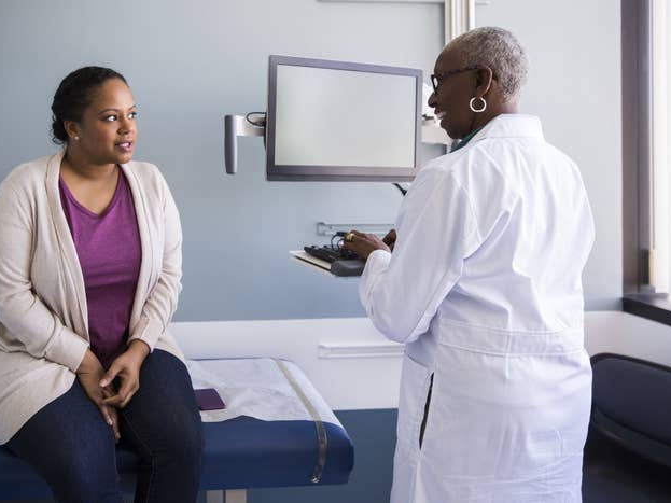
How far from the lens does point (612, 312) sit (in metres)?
2.97

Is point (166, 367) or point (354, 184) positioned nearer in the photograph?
point (166, 367)

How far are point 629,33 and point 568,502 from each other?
2.03 meters

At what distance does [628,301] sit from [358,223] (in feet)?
3.62

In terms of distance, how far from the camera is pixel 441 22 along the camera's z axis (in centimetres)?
275

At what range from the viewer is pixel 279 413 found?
2.02m

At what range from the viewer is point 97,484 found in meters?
1.59

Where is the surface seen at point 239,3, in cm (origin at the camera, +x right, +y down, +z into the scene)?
(-34, -87, 261)

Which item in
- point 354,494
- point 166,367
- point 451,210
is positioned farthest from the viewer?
point 354,494

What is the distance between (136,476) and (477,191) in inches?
42.1

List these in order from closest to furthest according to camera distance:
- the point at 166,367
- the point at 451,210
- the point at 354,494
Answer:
the point at 451,210
the point at 166,367
the point at 354,494

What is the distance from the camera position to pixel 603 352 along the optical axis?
2813 mm

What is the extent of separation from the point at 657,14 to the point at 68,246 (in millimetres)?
2276

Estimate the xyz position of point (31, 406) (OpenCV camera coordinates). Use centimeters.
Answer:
(-68, 35, 166)

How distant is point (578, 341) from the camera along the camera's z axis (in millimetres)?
1498

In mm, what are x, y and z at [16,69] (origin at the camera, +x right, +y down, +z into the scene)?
(-1077, -615, 2503)

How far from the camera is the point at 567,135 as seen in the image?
2879 millimetres

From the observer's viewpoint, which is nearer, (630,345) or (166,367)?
(166,367)

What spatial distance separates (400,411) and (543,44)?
1.80 m

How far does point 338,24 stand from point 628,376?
1.56 meters

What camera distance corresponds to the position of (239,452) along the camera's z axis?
1830mm

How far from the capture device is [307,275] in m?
2.77
